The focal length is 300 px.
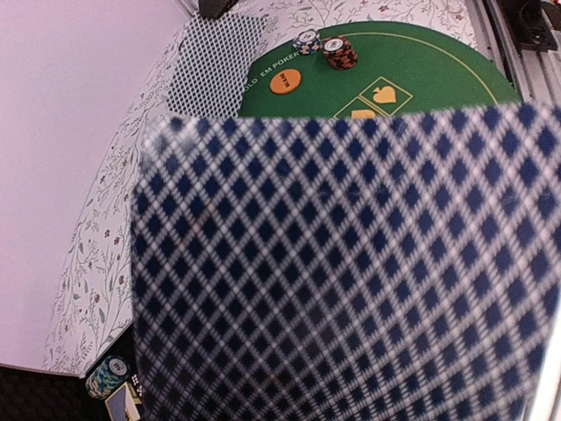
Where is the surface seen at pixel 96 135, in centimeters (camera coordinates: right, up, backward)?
(-40.0, 15.7, -56.5)

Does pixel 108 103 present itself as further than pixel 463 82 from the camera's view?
Yes

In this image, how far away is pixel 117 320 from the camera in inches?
15.31

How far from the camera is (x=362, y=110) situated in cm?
34.2

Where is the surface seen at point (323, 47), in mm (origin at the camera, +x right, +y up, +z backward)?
(63, 217, -367)

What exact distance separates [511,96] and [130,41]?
2.509ft

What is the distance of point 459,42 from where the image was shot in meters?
0.317

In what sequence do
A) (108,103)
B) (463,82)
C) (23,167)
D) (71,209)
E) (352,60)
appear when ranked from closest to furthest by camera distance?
1. (463,82)
2. (352,60)
3. (23,167)
4. (71,209)
5. (108,103)

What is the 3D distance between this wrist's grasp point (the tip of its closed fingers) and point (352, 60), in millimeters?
389

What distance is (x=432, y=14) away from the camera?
35.8 cm

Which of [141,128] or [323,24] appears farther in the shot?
[141,128]

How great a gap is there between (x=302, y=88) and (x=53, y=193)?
0.520 meters

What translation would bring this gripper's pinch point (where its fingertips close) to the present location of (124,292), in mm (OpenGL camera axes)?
(-235, -79, -309)

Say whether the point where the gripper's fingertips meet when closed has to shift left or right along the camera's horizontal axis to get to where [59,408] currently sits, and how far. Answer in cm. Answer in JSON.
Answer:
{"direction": "left", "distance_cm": 29.5}

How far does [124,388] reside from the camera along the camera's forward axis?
0.307 m

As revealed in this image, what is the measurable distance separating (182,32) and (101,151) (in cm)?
38.2

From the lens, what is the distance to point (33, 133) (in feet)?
1.430

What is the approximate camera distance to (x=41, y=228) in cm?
47.0

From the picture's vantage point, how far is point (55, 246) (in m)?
0.499

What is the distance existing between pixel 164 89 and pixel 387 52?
1.490 feet

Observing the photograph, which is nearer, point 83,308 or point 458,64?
point 458,64

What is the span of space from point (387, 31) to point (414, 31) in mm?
40

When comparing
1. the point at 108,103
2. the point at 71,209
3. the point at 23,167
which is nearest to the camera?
the point at 23,167

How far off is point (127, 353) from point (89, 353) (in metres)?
0.136

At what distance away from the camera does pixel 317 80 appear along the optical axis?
15.45 inches

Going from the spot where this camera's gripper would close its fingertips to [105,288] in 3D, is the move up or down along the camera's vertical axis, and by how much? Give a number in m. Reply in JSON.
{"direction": "down", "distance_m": 0.082}

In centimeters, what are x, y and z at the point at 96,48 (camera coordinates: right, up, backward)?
(-40.5, 35.3, -52.0)
